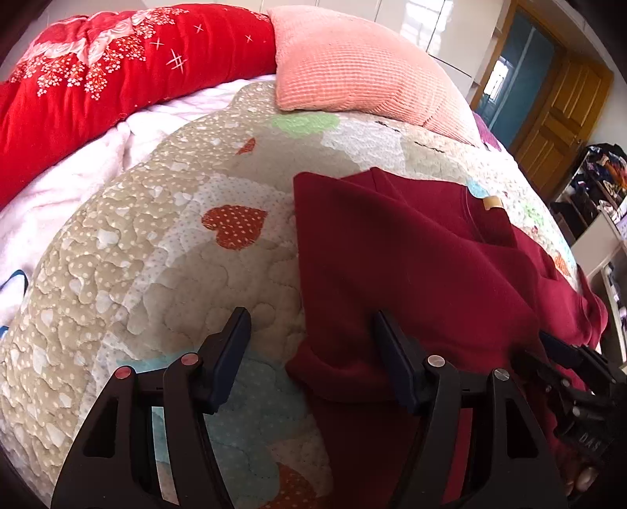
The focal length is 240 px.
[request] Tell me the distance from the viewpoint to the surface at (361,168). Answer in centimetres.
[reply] Approx. 23.0 centimetres.
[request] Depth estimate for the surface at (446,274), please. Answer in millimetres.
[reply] Approx. 131 millimetres.
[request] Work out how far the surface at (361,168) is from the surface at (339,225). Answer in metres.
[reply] Approx. 0.112 metres.
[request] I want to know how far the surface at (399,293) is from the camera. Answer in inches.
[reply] Approx. 5.0 inches.
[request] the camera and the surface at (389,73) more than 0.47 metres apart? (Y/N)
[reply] N.
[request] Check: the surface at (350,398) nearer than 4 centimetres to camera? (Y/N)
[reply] N.
